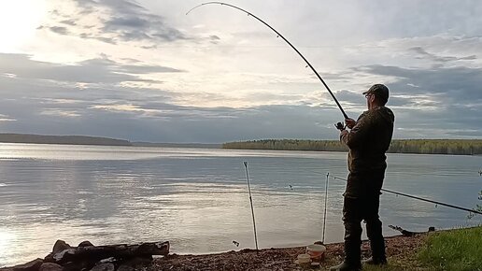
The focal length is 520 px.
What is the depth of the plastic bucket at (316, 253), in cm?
750.8
